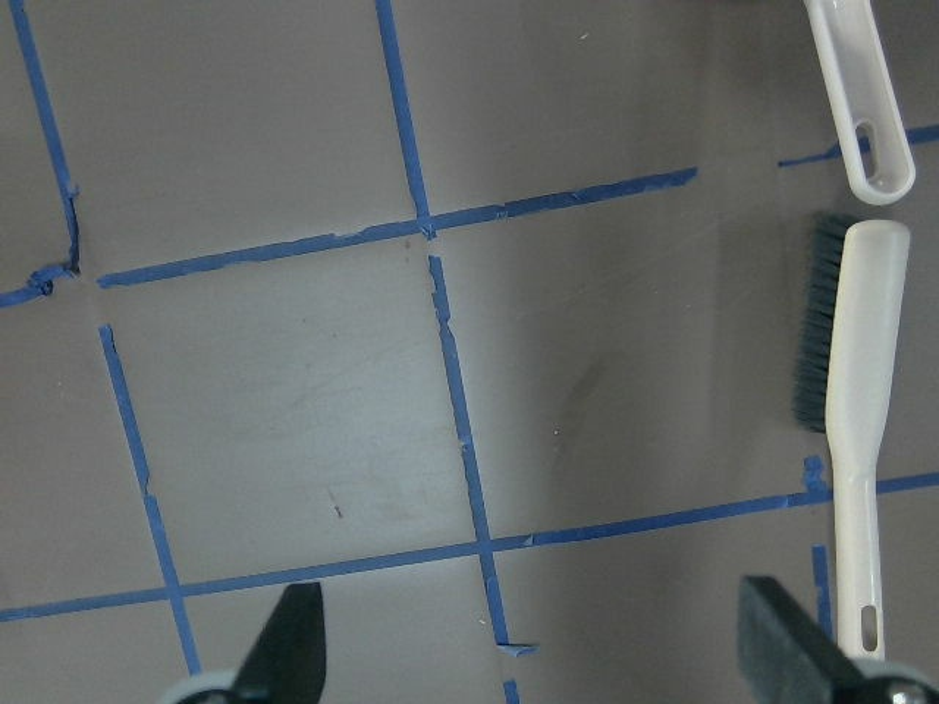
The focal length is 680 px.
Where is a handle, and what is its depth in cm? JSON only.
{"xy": [861, 99], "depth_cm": 36.4}
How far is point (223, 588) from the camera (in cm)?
51.9
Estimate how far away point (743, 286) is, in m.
0.464
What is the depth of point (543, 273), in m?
0.467
